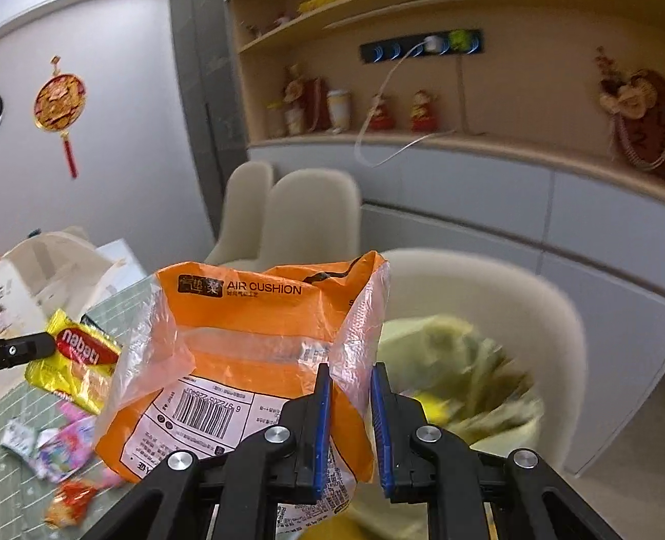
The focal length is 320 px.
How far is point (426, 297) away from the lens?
0.386 metres

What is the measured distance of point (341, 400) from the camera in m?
0.102

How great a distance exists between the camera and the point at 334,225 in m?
0.875

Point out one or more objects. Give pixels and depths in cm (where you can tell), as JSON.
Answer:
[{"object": "yellow wrapper", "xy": [77, 361]}, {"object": "yellow-lined trash bin", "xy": [457, 402], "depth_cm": 36.4}, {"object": "beige chair", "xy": [493, 299], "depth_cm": 34.6}]

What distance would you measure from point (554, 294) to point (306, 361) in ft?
1.058

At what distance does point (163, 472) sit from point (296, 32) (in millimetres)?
1339

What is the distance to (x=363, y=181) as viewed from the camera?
0.957 meters

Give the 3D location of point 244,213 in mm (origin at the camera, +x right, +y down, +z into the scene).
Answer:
(-382, -248, 1329)

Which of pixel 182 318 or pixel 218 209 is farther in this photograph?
pixel 218 209

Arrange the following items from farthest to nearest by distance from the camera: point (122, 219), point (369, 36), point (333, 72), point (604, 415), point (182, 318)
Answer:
1. point (122, 219)
2. point (333, 72)
3. point (369, 36)
4. point (604, 415)
5. point (182, 318)

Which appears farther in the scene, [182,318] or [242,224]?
[242,224]

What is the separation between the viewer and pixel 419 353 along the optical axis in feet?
1.205

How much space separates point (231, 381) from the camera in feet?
0.438

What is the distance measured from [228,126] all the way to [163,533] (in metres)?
1.704

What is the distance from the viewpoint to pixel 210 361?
141 mm

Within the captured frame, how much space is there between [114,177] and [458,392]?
2.186 metres

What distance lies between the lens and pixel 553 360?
0.293 meters

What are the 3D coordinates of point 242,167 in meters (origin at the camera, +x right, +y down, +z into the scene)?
(-0.404, -0.463, 1.340)
